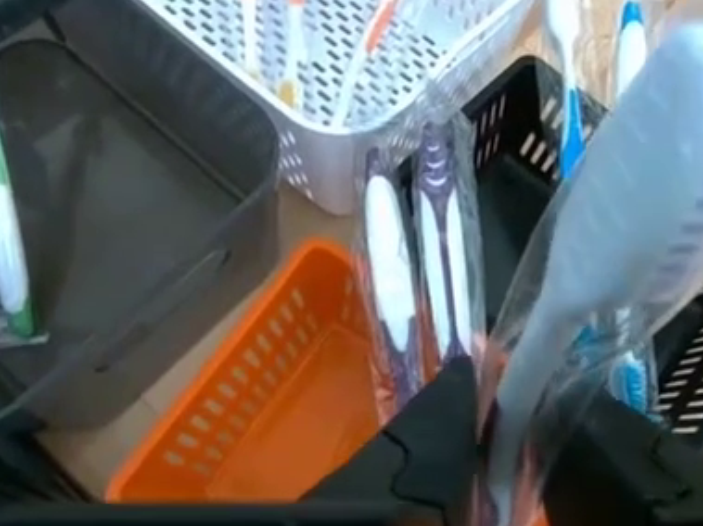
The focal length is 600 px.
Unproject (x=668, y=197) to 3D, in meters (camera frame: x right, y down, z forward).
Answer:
(0.032, -0.007, 0.057)

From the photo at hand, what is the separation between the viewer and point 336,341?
266 mm

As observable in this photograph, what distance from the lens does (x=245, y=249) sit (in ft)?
0.763

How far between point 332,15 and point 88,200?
15.8cm

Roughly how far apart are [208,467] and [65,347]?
8.5cm

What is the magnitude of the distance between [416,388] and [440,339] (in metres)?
0.020

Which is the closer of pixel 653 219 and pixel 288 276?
pixel 653 219

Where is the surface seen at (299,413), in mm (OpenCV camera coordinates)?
(-21, 63, 255)

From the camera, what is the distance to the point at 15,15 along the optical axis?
1.076ft

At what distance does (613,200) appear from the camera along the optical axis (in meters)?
0.061

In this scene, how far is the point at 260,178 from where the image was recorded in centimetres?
27.7

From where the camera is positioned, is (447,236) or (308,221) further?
(308,221)

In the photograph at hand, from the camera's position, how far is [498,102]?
0.262 meters

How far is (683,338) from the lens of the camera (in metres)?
0.261

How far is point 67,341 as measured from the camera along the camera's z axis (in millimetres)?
271

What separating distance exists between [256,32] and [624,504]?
28.4cm

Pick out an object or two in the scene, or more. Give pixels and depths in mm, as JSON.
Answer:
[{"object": "wrapped toothbrush", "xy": [661, 184], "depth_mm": 57}, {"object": "dark grey bin", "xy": [125, 219], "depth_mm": 292}]

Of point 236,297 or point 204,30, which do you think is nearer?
point 236,297
